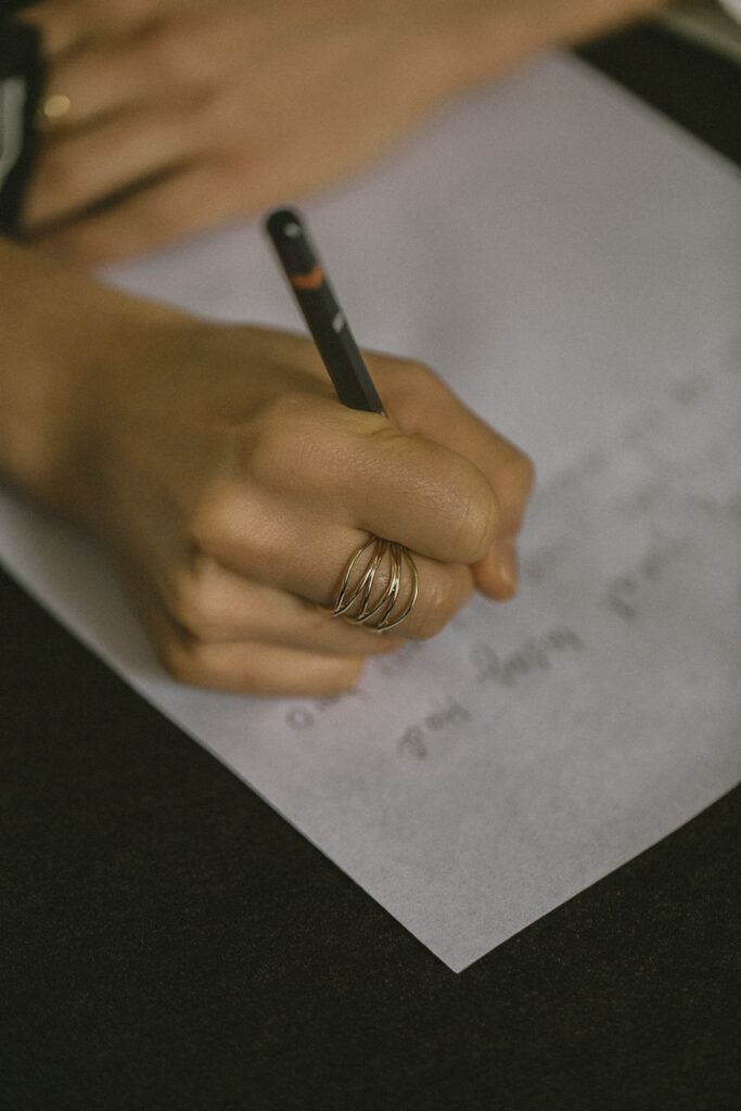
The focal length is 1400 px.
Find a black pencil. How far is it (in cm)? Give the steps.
Location: (321, 311)
Edge pixels: (277, 209), (368, 411)
Size in pixels = sqrt((368 - 277)**2 + (411 - 209)**2) = 222 px
Real size ~ 4.8 cm
Distance from the camera = focal length * real size / size in pixels = 1400 * 4.8 / 222 = 30.3 cm
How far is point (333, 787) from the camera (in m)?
0.34
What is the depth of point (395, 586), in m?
0.33
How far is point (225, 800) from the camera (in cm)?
33.6
